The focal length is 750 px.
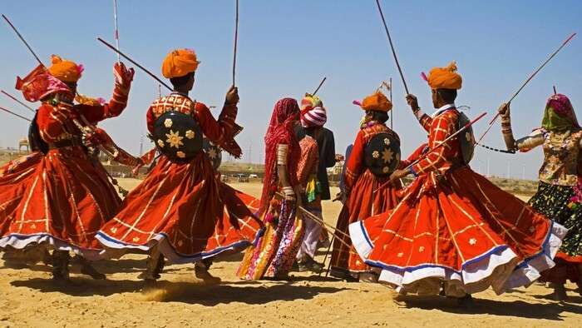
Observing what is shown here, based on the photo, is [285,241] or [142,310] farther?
[285,241]

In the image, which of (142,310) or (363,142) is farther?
(363,142)

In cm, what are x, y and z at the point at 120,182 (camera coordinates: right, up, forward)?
(-768, -84, 3378)

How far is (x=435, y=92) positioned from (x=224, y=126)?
1.98 m

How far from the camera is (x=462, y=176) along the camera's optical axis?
22.1 ft

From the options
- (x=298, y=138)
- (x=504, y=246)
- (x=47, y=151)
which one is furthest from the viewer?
(x=298, y=138)

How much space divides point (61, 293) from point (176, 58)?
2.48 meters

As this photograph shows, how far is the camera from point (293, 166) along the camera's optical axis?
7863mm

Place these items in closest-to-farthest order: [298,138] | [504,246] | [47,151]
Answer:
[504,246] < [47,151] < [298,138]

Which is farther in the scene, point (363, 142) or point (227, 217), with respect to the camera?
point (363, 142)

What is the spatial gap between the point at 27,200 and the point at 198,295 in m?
1.90

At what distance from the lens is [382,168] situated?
8.48 m

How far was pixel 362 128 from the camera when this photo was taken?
870cm

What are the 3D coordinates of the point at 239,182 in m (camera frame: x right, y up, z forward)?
(-2.88, -1.05, 42.16)

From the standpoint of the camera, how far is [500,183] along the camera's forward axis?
6450cm

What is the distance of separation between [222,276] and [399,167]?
8.04 feet

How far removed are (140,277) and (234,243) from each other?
1.96 m

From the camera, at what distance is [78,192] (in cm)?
736

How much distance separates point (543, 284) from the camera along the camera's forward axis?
8.84 m

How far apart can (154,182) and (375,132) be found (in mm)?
2817

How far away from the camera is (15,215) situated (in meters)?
7.13

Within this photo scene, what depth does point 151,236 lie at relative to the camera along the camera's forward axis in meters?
6.49

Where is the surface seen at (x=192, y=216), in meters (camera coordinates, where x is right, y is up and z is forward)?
(-0.89, -0.47, 6.73)
